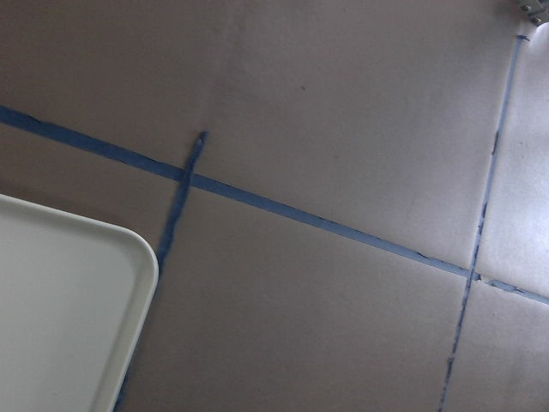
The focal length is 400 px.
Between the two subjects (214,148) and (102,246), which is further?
(214,148)

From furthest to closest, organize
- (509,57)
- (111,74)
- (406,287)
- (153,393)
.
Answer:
(509,57)
(406,287)
(153,393)
(111,74)

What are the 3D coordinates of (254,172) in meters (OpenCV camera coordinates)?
(-0.018, -0.030, 0.344)

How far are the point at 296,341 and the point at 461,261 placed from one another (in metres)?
0.288

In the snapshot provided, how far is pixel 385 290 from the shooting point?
458 mm

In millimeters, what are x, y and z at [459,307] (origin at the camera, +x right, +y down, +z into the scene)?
(255, 138, 552)

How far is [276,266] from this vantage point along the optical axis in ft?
1.200

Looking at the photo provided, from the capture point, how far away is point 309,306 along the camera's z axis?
0.392 metres

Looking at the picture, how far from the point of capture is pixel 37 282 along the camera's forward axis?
0.254 m

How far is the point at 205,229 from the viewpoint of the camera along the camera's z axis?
32.2cm

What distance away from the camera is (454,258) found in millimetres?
535

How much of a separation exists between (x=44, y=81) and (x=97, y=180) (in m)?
0.069

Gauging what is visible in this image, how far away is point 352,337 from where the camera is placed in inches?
17.04

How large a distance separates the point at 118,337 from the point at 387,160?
31.8 centimetres

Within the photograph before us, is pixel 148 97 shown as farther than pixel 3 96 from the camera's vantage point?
Yes

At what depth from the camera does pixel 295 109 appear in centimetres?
36.3

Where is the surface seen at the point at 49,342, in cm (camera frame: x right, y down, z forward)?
(-14.8, 8.8, 26.1)

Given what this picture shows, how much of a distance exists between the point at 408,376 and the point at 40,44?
0.508m

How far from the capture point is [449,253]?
1.726ft

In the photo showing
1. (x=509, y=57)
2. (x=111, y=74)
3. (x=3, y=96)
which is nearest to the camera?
(x=3, y=96)

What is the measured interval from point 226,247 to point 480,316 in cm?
44.7

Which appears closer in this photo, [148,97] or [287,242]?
[148,97]

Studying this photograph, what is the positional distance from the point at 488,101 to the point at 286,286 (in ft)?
1.319
